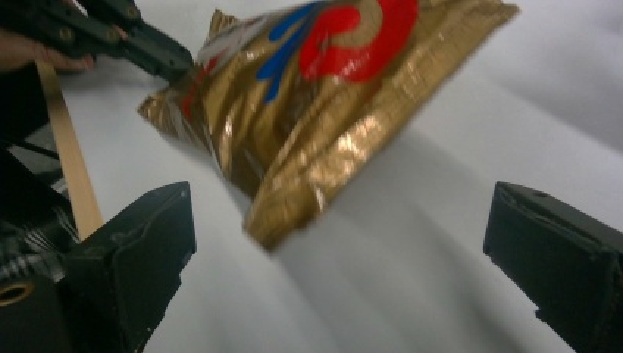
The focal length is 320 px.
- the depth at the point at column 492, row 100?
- Around 151 millimeters.
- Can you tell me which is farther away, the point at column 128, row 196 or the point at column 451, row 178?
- The point at column 128, row 196.
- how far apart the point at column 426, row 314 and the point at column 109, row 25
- Around 243 millimeters.
